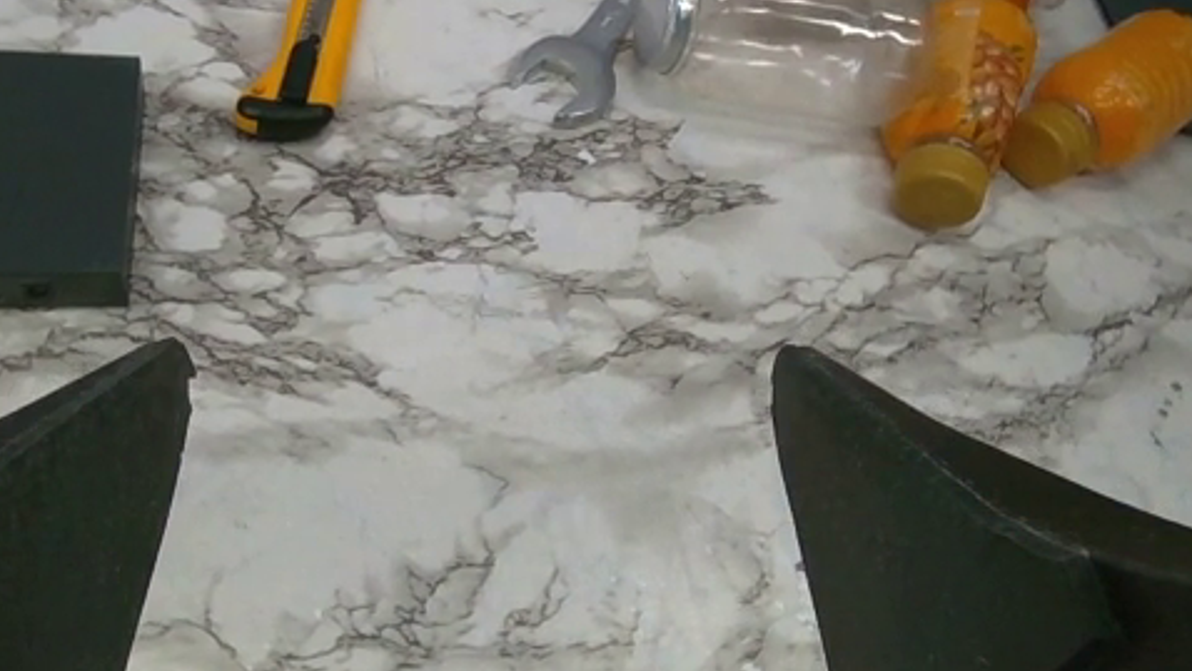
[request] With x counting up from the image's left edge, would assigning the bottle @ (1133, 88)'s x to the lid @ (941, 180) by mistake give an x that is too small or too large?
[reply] too large
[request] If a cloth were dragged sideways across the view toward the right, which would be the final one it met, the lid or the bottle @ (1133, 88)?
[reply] the bottle
